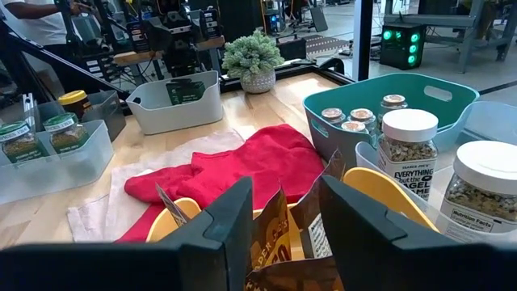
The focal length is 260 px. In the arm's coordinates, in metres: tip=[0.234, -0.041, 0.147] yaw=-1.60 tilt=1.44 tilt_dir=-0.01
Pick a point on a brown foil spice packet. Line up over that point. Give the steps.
Brown foil spice packet: pixel (305, 213)
Spot straight below the gripper: (292, 259)
Offset right in the picture ≈ 0.011 m
Offset up in the picture ≈ 0.027 m
Picture right, in the arm's axes = (cos(yaw), sin(yaw)) = (cos(-1.60), sin(-1.60)) = (-0.029, -1.000)
Picture up, in the arm's axes = (-sin(yaw), cos(yaw)) = (1.000, -0.029)
Move = offset right · picture right + offset up · picture up = 0.011 · (-0.029, -1.000) + 0.027 · (1.000, -0.029) = (0.027, -0.012) m
Goal = tip + move = (0.234, -0.041) + (0.027, -0.012) = (0.261, -0.053) m
Length of the move = √(0.027² + (-0.012)²) = 0.030 m
Lined up before moving (within 0.02 m)? 0.030 ≥ 0.02, so no
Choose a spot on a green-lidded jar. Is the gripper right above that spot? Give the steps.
Green-lidded jar: pixel (69, 132)
Spot straight below the gripper: (292, 259)
Offset right in the picture ≈ -0.328 m
Offset up in the picture ≈ 0.291 m
Picture right, in the arm's axes = (cos(yaw), sin(yaw)) = (cos(-1.60), sin(-1.60)) = (-0.029, -1.000)
Picture up, in the arm's axes = (-sin(yaw), cos(yaw)) = (1.000, -0.029)
Move = offset right · picture right + offset up · picture up = -0.328 · (-0.029, -1.000) + 0.291 · (1.000, -0.029) = (0.301, 0.320) m
Goal = tip + move = (0.234, -0.041) + (0.301, 0.320) = (0.535, 0.279) m
Length of the move = √(0.301² + 0.320²) = 0.439 m
Lined up (within 0.02 m)? 0.439 ≥ 0.02, so no
